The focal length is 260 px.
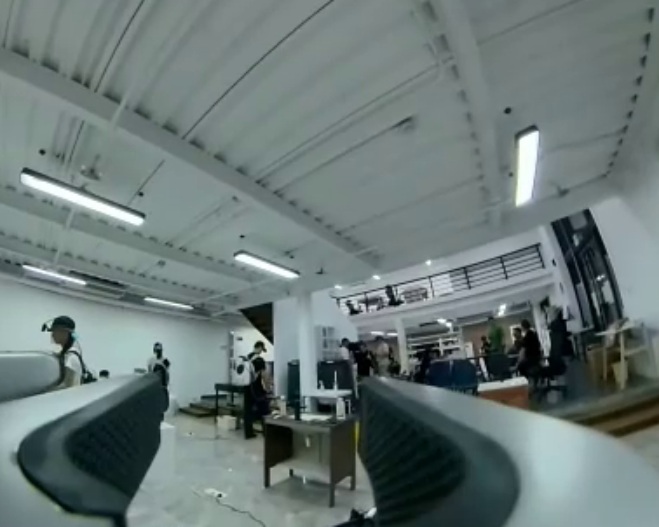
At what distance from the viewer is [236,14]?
0.965 meters

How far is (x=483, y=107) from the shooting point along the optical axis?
1.647 metres

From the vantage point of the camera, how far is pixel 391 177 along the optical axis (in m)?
2.474

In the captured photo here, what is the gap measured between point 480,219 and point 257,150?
10.104 feet

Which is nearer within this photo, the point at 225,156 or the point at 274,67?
the point at 274,67

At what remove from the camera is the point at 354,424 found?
7.543ft

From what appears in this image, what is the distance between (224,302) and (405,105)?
4430 millimetres

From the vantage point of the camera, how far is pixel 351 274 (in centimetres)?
455.0

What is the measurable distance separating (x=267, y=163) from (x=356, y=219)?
139.3 centimetres

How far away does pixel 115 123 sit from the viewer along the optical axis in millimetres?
1129

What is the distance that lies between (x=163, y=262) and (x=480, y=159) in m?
4.348

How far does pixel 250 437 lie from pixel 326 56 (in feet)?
16.119

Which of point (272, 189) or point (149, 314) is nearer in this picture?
point (272, 189)

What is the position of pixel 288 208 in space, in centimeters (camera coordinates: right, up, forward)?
(-39.8, 55.4, 258.2)

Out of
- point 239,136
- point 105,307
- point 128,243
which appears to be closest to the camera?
point 239,136

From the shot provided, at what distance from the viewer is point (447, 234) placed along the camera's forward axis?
382.0 centimetres

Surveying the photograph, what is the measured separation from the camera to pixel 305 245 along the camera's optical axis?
361.9 cm

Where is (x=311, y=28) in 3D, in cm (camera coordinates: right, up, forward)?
(-2.6, 125.2, 113.0)

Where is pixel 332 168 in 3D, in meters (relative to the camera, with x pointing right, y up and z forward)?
(0.043, 0.827, 2.244)

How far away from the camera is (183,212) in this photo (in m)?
2.495

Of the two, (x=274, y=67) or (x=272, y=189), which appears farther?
(x=272, y=189)

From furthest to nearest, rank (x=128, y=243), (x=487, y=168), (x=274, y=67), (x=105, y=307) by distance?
(x=105, y=307) > (x=128, y=243) > (x=487, y=168) > (x=274, y=67)

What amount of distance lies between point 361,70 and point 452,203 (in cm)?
208.0
